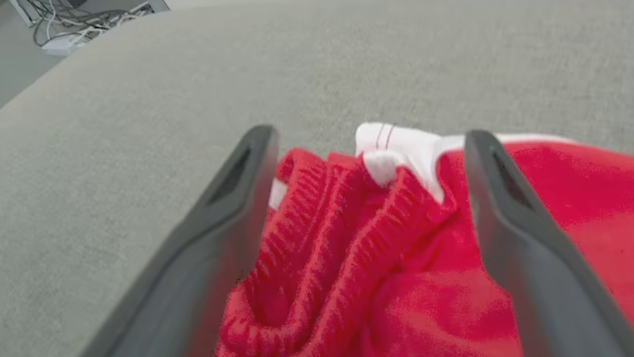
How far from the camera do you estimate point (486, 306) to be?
127 millimetres

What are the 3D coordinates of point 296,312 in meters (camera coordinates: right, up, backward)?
(-0.005, -0.035, -0.134)

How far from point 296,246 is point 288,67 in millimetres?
208

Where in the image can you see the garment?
(437, 318)

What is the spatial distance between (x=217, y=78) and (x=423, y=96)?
0.176m

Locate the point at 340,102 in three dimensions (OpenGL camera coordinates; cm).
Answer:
(1.4, 4.5, -28.0)

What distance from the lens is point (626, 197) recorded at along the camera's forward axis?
126mm

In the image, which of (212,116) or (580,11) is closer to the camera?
(580,11)

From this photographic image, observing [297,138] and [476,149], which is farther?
[297,138]

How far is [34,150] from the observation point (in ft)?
1.309

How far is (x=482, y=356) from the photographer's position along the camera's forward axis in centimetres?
11.4

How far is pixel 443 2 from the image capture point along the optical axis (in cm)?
33.3

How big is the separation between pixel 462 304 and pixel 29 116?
452 mm

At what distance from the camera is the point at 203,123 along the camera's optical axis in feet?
1.061

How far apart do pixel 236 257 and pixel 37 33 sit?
2349 millimetres

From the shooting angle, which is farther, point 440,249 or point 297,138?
point 297,138

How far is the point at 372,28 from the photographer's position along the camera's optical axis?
0.338 metres

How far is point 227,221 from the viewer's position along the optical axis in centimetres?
8.3
